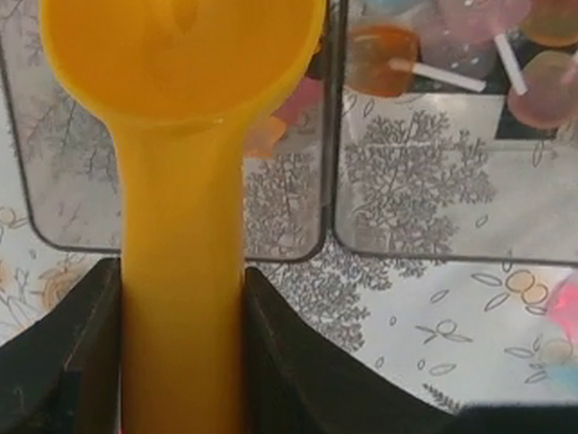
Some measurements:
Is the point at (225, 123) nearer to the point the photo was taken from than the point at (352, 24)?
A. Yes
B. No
A.
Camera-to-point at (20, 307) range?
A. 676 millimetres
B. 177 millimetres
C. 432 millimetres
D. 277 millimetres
D.
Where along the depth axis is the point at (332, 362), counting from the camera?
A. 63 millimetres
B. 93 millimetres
B.
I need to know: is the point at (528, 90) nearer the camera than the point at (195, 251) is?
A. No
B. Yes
A.
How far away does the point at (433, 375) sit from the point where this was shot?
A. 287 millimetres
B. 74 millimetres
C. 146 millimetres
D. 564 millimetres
A.
